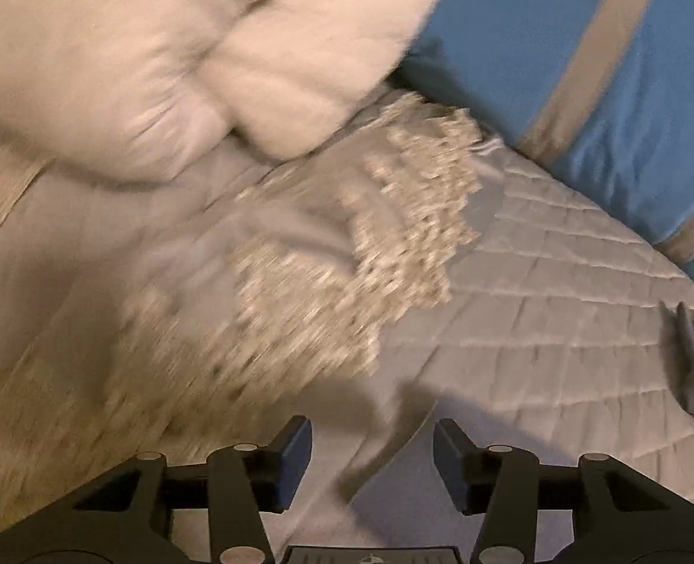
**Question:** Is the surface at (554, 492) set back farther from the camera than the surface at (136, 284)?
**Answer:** no

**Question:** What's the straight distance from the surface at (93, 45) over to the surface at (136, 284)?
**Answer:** 138 mm

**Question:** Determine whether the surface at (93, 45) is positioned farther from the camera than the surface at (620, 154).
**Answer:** no

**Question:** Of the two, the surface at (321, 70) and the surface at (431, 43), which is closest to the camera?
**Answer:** the surface at (321, 70)

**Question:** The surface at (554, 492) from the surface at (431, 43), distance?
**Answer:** 437 mm

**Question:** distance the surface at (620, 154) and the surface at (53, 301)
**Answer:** 498 mm

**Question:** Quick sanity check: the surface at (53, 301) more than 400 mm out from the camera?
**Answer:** no

